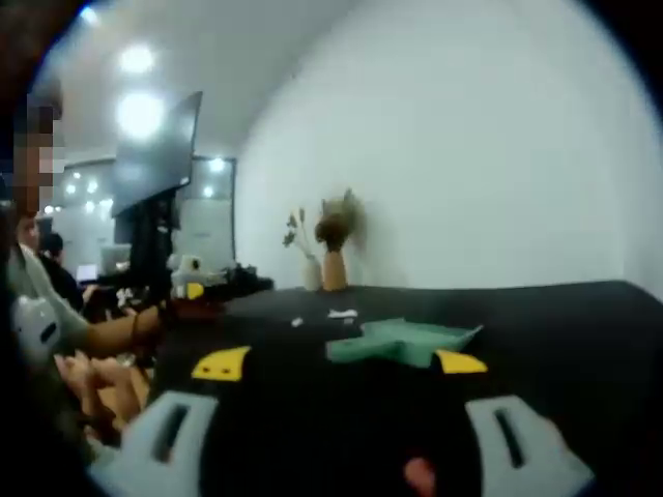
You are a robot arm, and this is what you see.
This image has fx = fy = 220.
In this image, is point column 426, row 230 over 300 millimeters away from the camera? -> yes
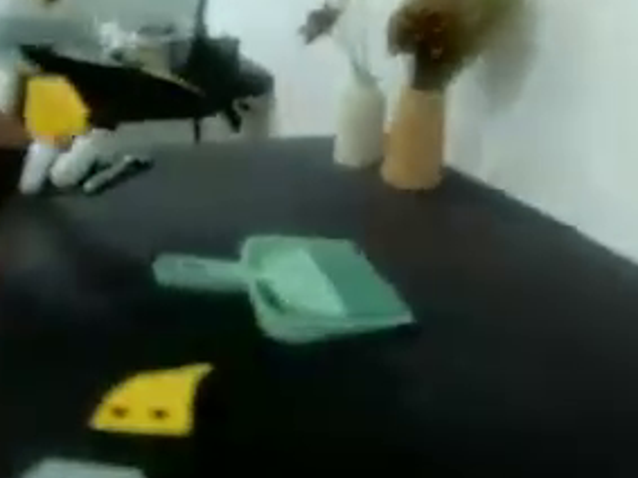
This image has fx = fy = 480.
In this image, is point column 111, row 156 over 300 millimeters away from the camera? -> yes
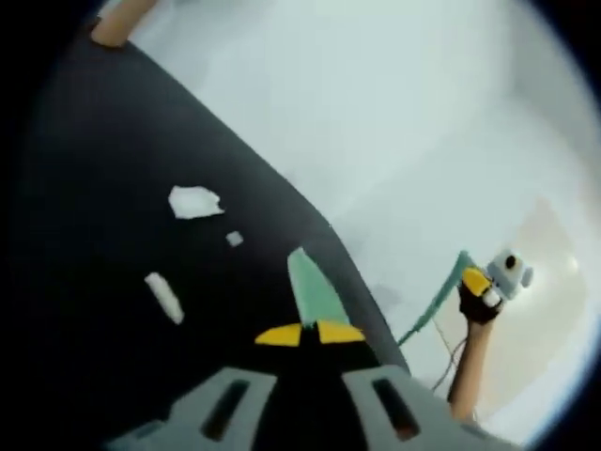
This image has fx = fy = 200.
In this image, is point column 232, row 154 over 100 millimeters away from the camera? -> yes
